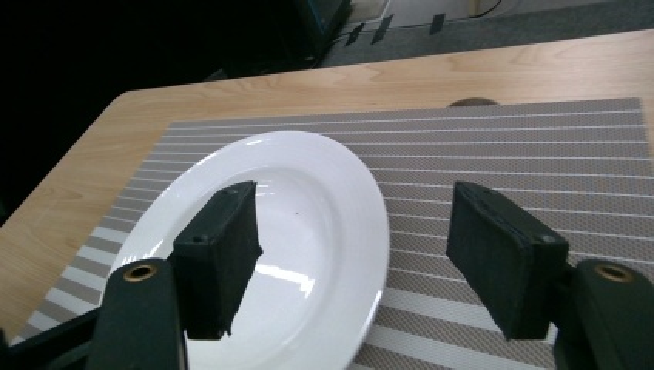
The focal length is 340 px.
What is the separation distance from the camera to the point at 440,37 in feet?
4.543

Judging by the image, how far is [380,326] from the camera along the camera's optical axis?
0.192 meters

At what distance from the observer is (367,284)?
172 mm

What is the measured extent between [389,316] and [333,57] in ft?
5.108

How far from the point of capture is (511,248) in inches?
2.79

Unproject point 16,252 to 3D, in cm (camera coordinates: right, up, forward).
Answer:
(-37.2, -8.1, 39.9)

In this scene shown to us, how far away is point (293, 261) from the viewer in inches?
9.16

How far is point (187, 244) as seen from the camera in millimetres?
67

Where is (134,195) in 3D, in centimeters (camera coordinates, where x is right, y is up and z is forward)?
(-21.1, -1.1, 36.7)

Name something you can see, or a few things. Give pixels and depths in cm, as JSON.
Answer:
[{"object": "plate", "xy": [309, 232], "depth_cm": 23.7}]

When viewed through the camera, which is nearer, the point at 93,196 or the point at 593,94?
the point at 593,94

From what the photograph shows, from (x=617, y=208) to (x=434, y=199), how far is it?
96mm

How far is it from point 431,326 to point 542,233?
0.434ft

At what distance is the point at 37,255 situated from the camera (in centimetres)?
37.5

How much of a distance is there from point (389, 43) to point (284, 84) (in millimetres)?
1276

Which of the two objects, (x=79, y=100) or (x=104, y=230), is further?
(x=79, y=100)

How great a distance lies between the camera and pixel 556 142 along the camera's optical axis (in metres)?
0.213

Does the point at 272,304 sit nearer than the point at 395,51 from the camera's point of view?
Yes
